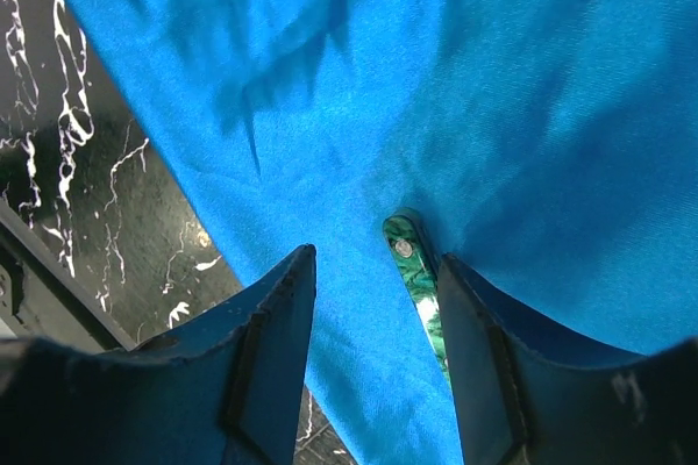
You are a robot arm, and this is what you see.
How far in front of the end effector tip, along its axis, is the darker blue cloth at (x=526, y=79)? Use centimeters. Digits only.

1.9

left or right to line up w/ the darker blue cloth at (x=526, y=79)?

right

